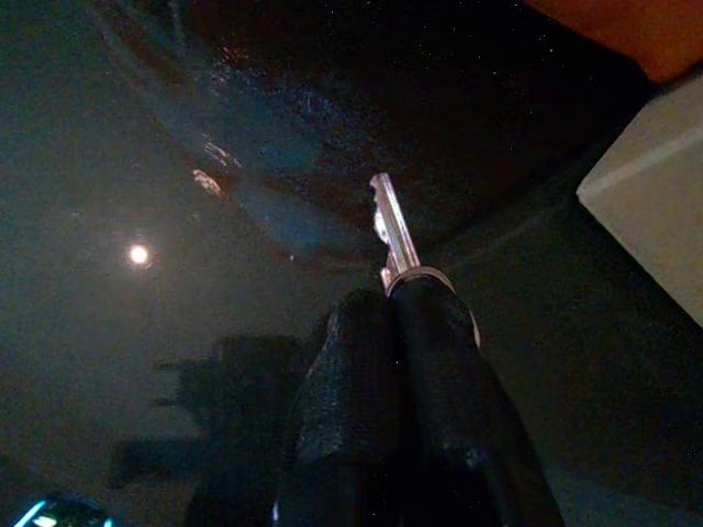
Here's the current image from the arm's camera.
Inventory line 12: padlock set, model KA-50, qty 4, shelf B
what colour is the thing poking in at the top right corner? It's orange.
If I'm looking through this camera, how far away is the point at [459, 369]? (Unit: m) 0.065 m
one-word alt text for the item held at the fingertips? Key
Tell me if the point at [309, 428] is nearer to the camera than 0.1 m. (Y/N) Y
What distance is the point at [394, 214] from the camera at? (Unit: m) 0.152 m
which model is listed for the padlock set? The padlock set is model KA-50.
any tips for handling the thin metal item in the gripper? Grip firmly, don't bend it
Let me know the depth of the small silver key seen at [393, 228]. (Unit: m) 0.142 m
